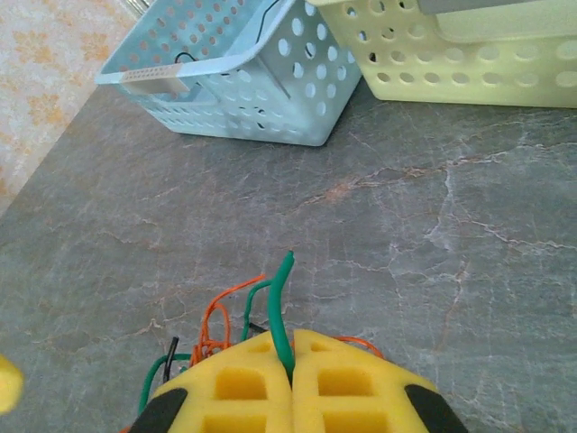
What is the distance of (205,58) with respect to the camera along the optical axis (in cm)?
35.5

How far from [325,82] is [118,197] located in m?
0.247

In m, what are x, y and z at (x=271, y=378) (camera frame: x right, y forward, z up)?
(-0.004, 0.068, -0.032)

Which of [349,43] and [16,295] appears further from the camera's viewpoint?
[16,295]

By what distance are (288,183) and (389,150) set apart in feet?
0.226

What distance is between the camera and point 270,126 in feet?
0.767

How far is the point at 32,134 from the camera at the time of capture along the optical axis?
55.9 cm

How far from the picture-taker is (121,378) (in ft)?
0.742

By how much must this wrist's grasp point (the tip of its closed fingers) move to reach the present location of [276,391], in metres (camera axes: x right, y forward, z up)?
(-0.003, -0.030, 0.003)

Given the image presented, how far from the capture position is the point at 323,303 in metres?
0.179

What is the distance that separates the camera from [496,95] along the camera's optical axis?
173mm

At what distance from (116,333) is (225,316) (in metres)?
0.103

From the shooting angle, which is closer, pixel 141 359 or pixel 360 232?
pixel 360 232

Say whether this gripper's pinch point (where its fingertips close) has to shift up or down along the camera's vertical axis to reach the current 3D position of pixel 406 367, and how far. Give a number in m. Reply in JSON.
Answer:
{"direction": "down", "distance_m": 0.029}

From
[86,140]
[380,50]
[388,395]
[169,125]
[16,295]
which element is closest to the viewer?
[388,395]

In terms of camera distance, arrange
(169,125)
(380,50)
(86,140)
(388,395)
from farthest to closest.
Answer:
1. (86,140)
2. (169,125)
3. (380,50)
4. (388,395)

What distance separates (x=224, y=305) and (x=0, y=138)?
54.0cm

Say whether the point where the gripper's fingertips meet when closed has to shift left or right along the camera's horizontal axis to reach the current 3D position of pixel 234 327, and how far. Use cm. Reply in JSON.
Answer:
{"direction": "left", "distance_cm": 3.3}

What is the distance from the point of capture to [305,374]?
0.224 ft

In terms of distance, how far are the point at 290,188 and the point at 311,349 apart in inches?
6.29

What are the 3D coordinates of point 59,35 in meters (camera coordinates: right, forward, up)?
(-0.378, 0.568, 0.290)

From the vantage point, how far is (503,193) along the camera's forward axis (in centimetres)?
15.9

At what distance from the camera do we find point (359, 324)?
6.47 inches

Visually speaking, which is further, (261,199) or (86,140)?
(86,140)

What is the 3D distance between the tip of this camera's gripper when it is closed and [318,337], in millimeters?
12

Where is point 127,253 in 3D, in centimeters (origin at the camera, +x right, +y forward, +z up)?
(-13.8, 29.4, -3.4)

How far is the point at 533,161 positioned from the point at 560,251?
0.045 meters
